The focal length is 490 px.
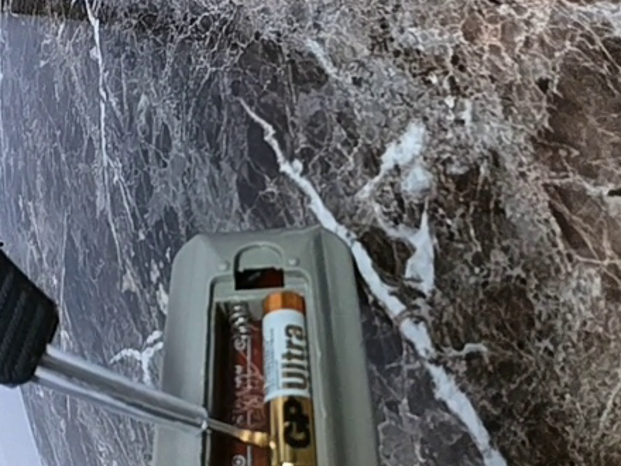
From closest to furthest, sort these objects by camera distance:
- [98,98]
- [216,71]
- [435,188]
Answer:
[435,188], [216,71], [98,98]

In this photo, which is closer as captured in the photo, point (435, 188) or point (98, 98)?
point (435, 188)

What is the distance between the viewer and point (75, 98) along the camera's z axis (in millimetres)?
272

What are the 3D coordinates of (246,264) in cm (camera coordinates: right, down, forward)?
(-1.6, 0.8, 12.1)

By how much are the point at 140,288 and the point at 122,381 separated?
0.153m

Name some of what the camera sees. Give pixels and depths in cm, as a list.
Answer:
- remote control (333,384): 9.9 cm
- screwdriver (120,394): 8.0 cm

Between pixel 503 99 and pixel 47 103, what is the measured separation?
1.060 ft

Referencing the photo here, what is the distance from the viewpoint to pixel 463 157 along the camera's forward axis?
115mm

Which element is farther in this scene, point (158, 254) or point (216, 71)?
point (158, 254)

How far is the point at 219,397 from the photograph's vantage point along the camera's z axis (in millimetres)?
98

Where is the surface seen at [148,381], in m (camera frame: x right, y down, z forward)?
(-0.082, 0.076, 0.229)

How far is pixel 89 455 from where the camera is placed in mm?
308

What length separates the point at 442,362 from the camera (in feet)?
0.398

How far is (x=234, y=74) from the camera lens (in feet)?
0.552

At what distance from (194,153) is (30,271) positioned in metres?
0.271

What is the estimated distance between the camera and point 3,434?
0.434 metres

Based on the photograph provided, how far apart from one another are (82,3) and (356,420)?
0.296 metres

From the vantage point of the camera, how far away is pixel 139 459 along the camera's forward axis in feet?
0.812
